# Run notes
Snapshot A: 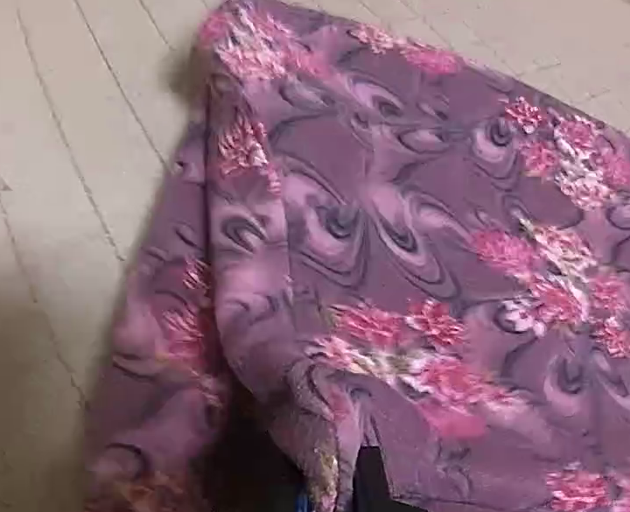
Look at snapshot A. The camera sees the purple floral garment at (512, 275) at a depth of 18.9 centimetres.
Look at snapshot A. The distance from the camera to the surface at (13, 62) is 23.0 centimetres.
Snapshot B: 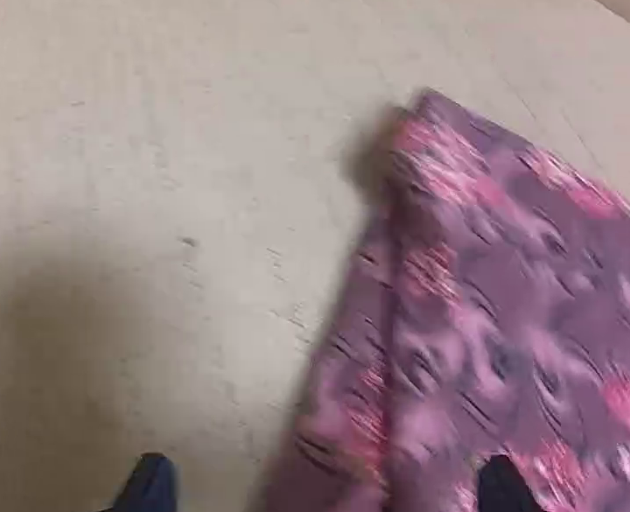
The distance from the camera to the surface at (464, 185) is 23.0 centimetres.
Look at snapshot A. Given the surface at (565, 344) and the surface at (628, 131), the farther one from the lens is the surface at (628, 131).
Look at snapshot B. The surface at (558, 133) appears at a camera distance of 33.3 centimetres.
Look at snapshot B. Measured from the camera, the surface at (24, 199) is 22.4 centimetres away.
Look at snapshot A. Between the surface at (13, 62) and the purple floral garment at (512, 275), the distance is 25.1 centimetres.
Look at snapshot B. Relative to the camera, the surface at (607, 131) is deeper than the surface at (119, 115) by 9.4 centimetres.
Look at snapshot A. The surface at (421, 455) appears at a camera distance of 14.0 centimetres.
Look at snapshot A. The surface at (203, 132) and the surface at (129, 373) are 10.0 centimetres apart.
